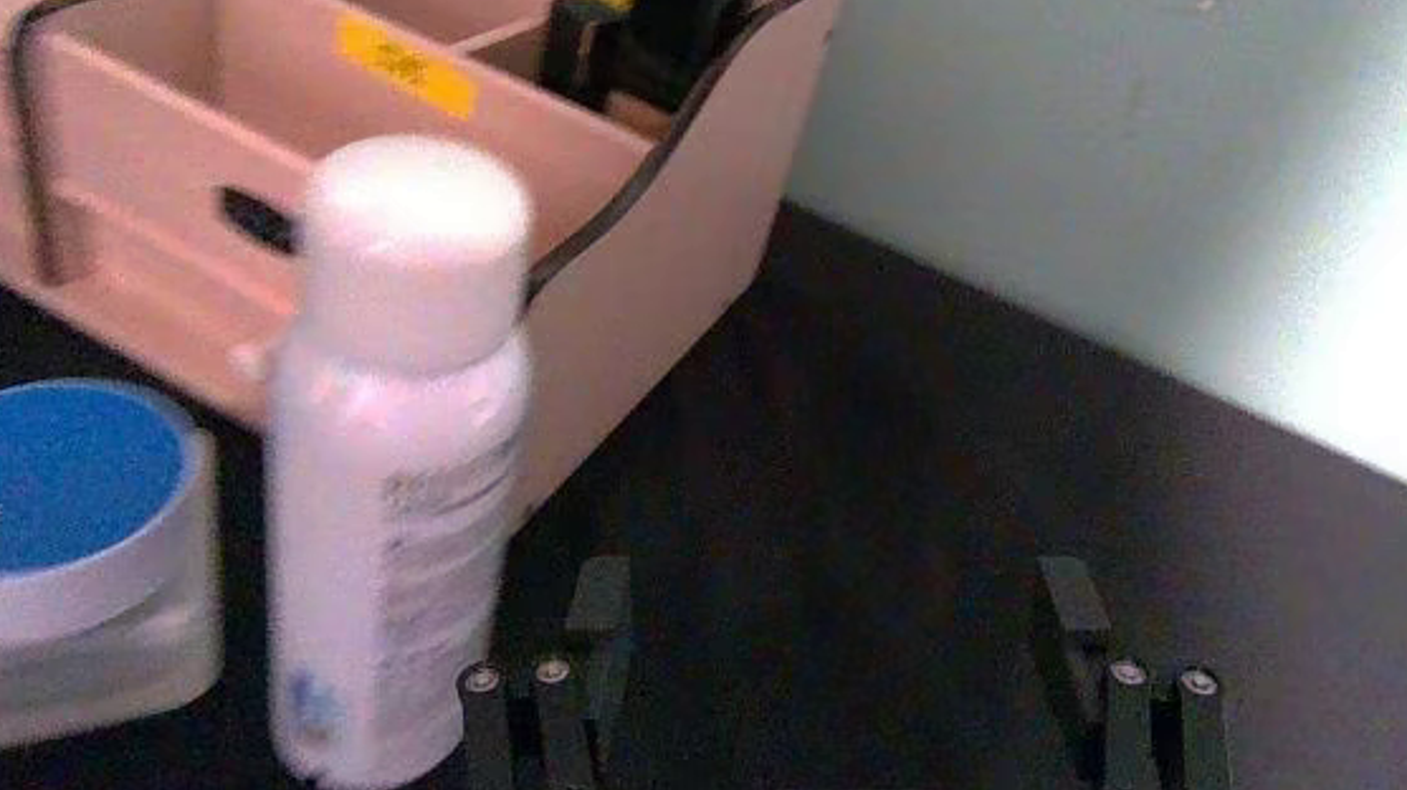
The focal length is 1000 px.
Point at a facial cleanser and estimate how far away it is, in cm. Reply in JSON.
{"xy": [393, 454], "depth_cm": 16.4}
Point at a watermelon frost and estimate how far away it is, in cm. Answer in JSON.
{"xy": [84, 540], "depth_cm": 19.1}
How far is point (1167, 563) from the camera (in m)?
0.350
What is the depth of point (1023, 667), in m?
0.295
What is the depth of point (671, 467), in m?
0.323
